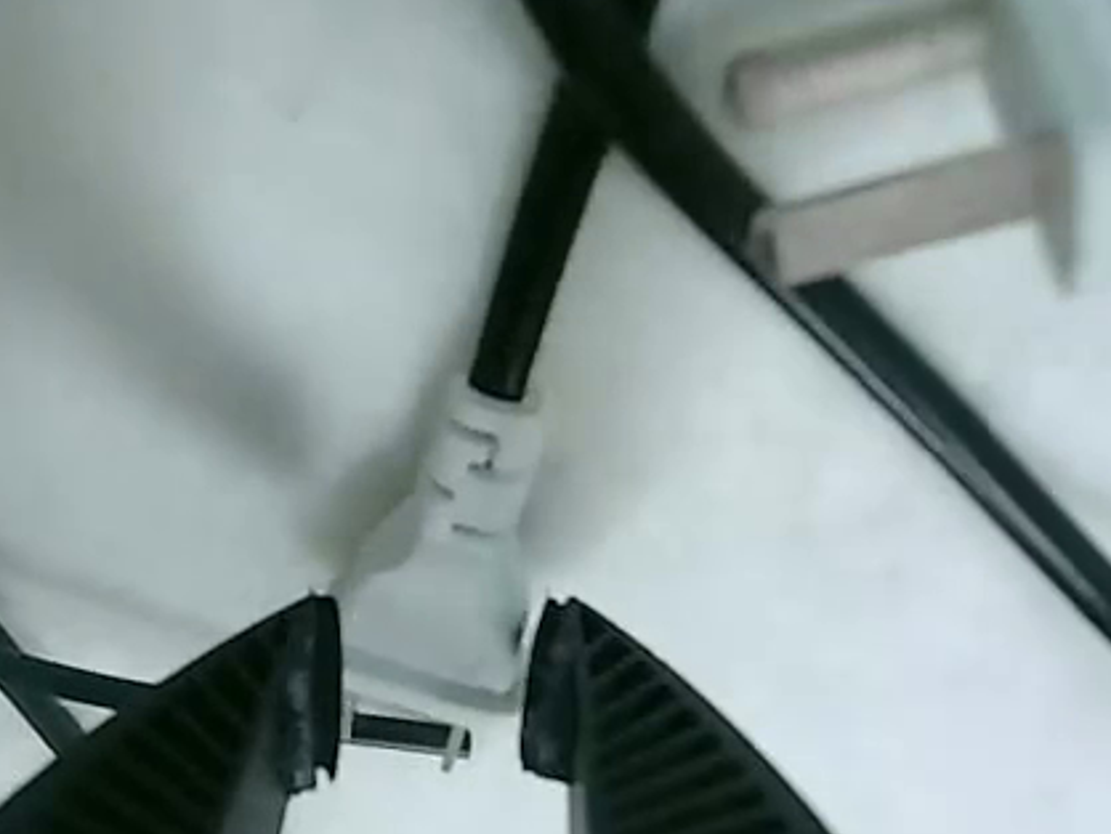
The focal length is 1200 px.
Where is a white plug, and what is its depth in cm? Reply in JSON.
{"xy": [431, 593], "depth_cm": 12.5}
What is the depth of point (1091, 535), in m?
0.113
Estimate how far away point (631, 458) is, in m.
0.117
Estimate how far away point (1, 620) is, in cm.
16.1
